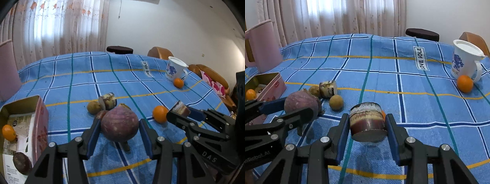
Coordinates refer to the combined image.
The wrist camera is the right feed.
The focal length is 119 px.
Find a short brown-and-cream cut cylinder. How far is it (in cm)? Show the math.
Position in the image: (367, 119)
Edge pixels: (349, 123), (385, 121)
Span in pixels = sqrt((385 - 349)^2 + (123 - 121)^2) = 36 px
Physical span ≈ 3.2 cm
Depth = focal length * physical span / span in pixels = 119 * 3.2 / 36 = 10.6 cm
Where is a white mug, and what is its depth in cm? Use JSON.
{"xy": [464, 61], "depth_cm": 22.2}
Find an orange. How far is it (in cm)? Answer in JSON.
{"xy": [465, 83], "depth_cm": 21.2}
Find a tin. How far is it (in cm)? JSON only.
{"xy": [270, 84], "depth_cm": 20.8}
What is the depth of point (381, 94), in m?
0.234
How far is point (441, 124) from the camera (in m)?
0.158
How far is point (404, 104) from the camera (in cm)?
20.5
